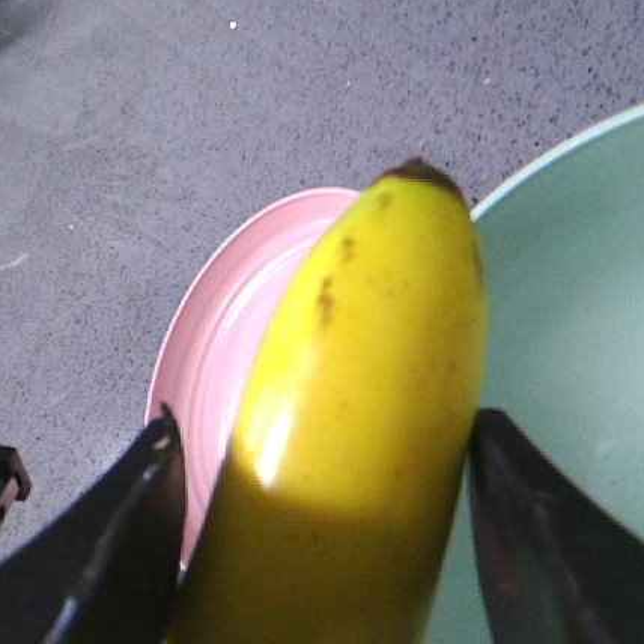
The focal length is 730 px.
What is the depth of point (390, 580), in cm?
9.2
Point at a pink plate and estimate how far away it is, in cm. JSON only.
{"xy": [215, 331], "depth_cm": 42.8}
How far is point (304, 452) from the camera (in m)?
0.093
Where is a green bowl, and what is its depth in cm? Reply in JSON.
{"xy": [637, 246], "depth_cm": 21.3}
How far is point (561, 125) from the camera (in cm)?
32.3
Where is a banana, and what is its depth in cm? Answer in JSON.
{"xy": [330, 516], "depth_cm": 9.1}
